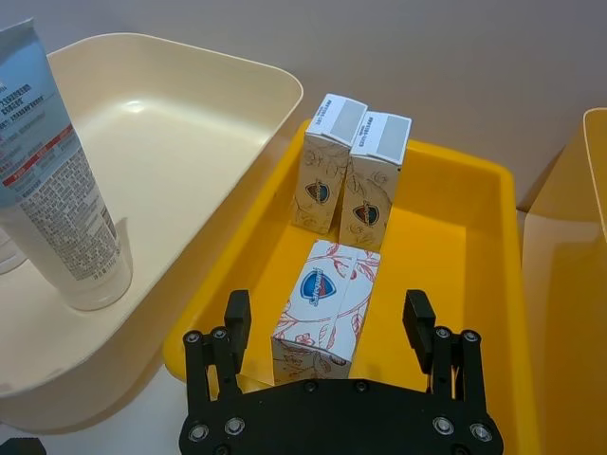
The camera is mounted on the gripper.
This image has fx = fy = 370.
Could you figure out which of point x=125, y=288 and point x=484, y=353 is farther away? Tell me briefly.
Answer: Farther: point x=125, y=288
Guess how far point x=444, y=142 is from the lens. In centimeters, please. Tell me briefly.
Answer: Estimated at 36.6 cm.
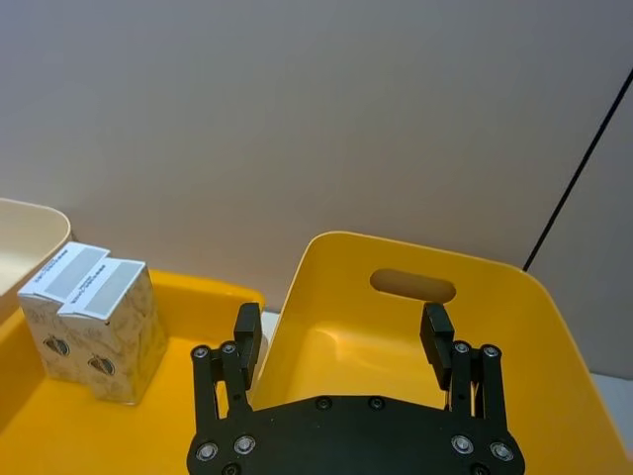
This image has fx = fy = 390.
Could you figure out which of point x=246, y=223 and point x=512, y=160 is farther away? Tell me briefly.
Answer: Farther: point x=246, y=223
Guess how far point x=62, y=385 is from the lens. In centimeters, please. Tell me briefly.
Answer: Estimated at 31.5 cm.
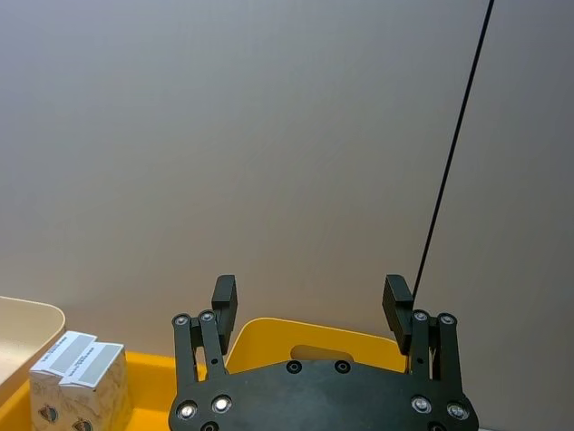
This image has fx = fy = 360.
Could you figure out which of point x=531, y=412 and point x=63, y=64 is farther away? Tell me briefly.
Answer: Farther: point x=531, y=412
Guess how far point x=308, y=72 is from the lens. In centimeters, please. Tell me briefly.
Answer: Estimated at 35.4 cm.
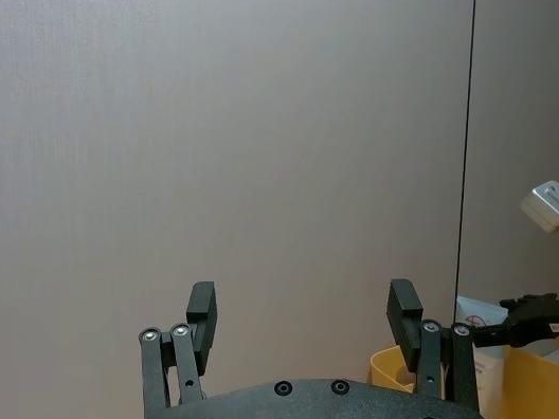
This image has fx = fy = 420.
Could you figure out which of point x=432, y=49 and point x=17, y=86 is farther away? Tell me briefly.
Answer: Farther: point x=432, y=49
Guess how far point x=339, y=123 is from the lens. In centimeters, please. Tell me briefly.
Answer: Estimated at 45.4 cm.
